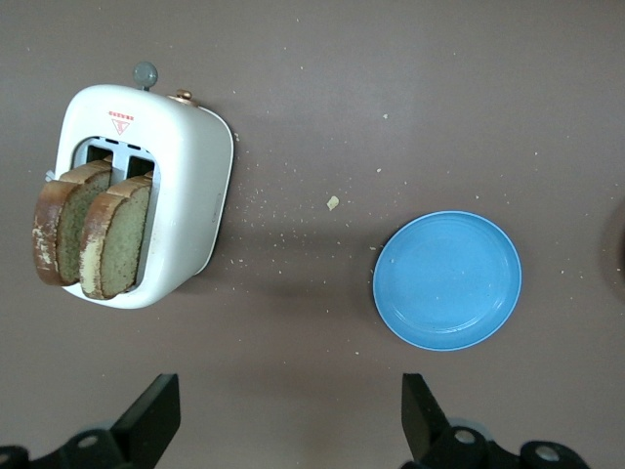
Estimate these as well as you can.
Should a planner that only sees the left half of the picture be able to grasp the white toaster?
yes
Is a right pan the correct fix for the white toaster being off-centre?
no
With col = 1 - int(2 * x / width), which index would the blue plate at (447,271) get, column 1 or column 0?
column 0
